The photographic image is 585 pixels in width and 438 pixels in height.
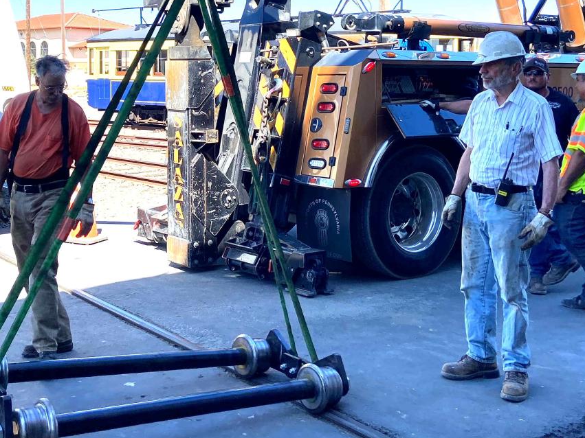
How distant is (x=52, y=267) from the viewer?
5197 millimetres

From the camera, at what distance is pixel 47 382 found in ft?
15.7

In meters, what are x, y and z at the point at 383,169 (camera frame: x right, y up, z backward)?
(0.79, 0.43, -6.97)

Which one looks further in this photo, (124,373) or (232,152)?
(232,152)

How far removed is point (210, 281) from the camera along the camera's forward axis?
7183mm

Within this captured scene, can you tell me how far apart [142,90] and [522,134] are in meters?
24.7

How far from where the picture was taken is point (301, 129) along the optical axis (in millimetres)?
6928

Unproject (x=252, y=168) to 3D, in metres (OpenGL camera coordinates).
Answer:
(-0.21, 0.27, -4.22)

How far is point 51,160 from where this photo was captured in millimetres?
5125

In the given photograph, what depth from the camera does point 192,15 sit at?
7371 millimetres

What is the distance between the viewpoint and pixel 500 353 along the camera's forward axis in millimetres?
5341

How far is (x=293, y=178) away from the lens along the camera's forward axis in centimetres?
701

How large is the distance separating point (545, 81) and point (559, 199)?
3.37ft

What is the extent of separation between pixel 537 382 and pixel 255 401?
1853 millimetres

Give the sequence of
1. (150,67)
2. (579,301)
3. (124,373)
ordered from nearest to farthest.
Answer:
(150,67), (124,373), (579,301)

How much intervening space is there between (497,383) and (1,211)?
3.36 m

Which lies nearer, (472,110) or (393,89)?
(472,110)

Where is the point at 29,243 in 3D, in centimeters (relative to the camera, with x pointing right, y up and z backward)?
(-174, -16, -530)

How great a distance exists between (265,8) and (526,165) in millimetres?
3453

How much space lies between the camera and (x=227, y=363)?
466cm

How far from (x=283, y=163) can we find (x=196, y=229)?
1072 mm

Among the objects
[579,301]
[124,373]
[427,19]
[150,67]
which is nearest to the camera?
[150,67]
